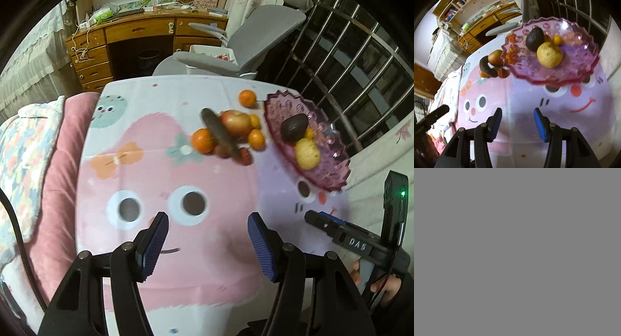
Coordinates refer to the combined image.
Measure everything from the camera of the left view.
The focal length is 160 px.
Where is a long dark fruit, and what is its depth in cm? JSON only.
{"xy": [221, 136], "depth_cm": 25.7}
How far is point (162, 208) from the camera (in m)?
0.255
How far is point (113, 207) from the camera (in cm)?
23.9
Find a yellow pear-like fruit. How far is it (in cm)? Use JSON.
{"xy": [307, 153], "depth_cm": 28.6}
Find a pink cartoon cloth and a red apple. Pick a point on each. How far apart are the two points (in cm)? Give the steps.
Pink cartoon cloth: pixel (168, 181), depth ≈ 27.4 cm
Red apple: pixel (235, 122), depth ≈ 28.1 cm
Offset across the image ≈ 16.2 cm
Depth offset = 28.1 − 27.4 = 0.7 cm
Straight-line distance = √(offset across the image² + depth offset²) = √(16.2² + 0.7²) = 16.2 cm
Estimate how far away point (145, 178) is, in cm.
26.9
